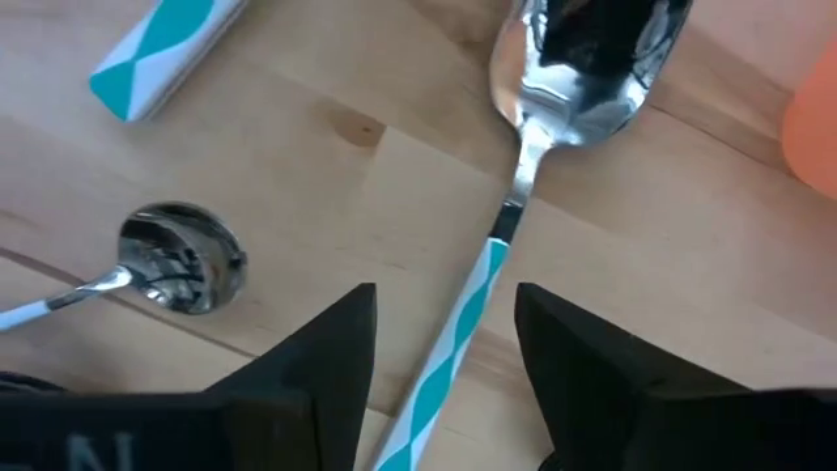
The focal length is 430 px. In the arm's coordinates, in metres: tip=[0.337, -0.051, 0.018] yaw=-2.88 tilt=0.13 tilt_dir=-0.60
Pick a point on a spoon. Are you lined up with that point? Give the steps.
Spoon: at (181, 254)
Spot straight below the gripper: (456, 272)
Error right in the image ≈ -0.068 m
Error up in the image ≈ 0.014 m
Image right, in the arm's axes = (cos(yaw), sin(yaw)) = (cos(-2.88), sin(-2.88)) = (-0.966, -0.259)
Image up, in the arm's axes = (-sin(yaw), cos(yaw)) = (0.259, -0.966)
Move = error right × image right + error up × image up = -0.068 × (-0.966, -0.259) + 0.014 × (0.259, -0.966) = (0.069, 0.004) m
Target = tip + move = (0.337, -0.051) + (0.069, 0.004) = (0.406, -0.047) m
Length of the move = √(0.069² + 0.004²) = 0.069 m
Lined up (within 0.02 m)? 0.069 ≥ 0.02, so no
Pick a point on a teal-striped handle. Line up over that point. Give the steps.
Teal-striped handle: at (406, 444)
Spot straight below the gripper: (456, 272)
Error right in the image ≈ -0.015 m
Error up in the image ≈ -0.059 m
Image right, in the arm's axes = (cos(yaw), sin(yaw)) = (cos(-2.88), sin(-2.88)) = (-0.966, -0.259)
Image up, in the arm's axes = (-sin(yaw), cos(yaw)) = (0.259, -0.966)
Move = error right × image right + error up × image up = -0.015 × (-0.966, -0.259) + (-0.059) × (0.259, -0.966) = (-0.001, 0.061) m
Target = tip + move = (0.337, -0.051) + (-0.001, 0.061) = (0.336, 0.010) m
Length of the move = √((-0.001)² + 0.061²) = 0.061 m
Lined up already (within 0.02 m)? 0.061 ≥ 0.02, so no
